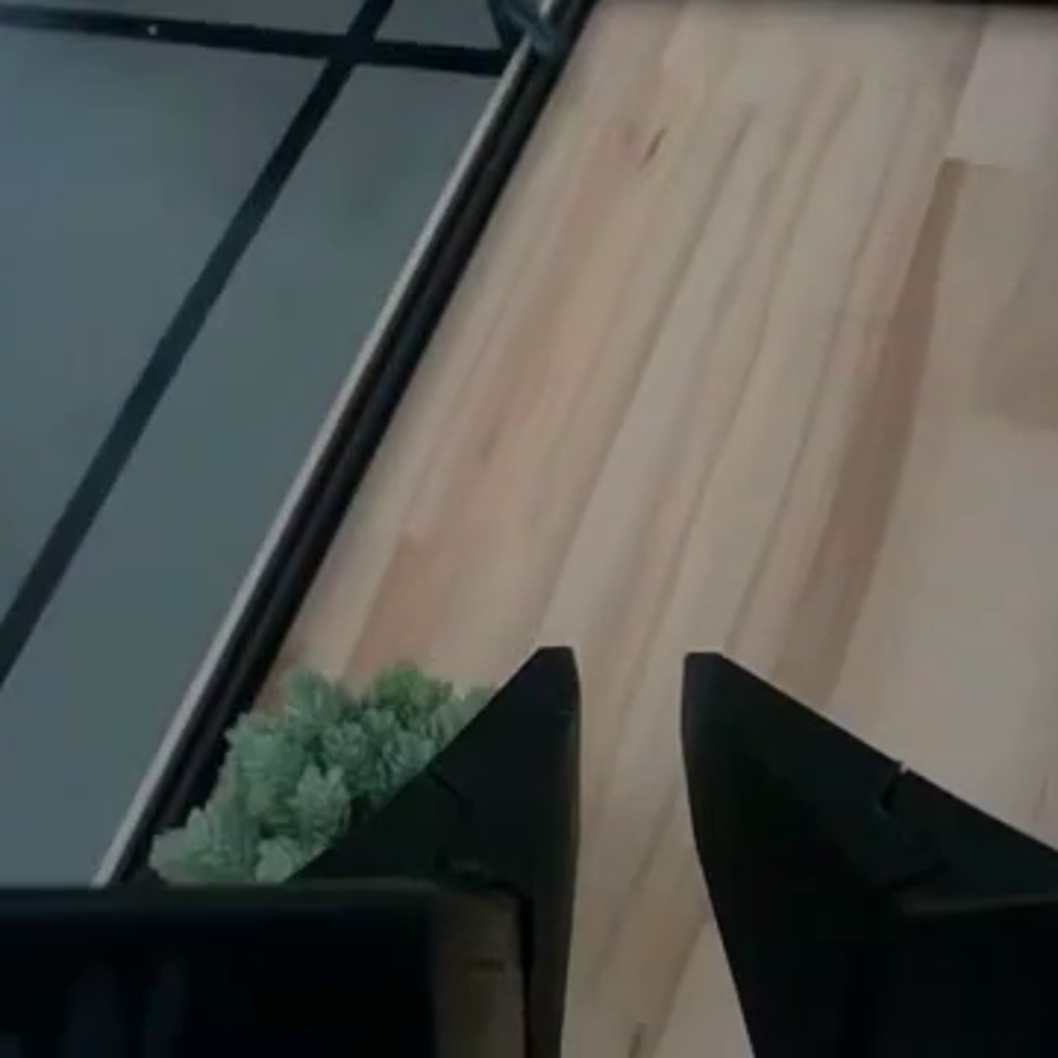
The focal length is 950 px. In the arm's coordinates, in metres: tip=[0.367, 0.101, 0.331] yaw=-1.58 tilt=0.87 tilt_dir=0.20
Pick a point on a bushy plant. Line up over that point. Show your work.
Bushy plant: pixel (330, 750)
Where the gripper would land: (758, 950)
Error right in the picture ≈ -0.138 m
Error up in the picture ≈ 0.059 m
Picture right, in the arm's axes = (cos(yaw), sin(yaw)) = (cos(-1.58), sin(-1.58)) = (-0.009, -1.000)
Picture up, in the arm's axes = (-sin(yaw), cos(yaw)) = (1.000, -0.009)
Move = error right × picture right + error up × picture up = -0.138 × (-0.009, -1.000) + 0.059 × (1.000, -0.009) = (0.060, 0.137) m
Goal = tip + move = (0.367, 0.101) + (0.060, 0.137) = (0.427, 0.238) m
Distance to move = √(0.060² + 0.137²) = 0.150 m
Lined up to begin with (within 0.02 m)? 0.150 ≥ 0.02, so no
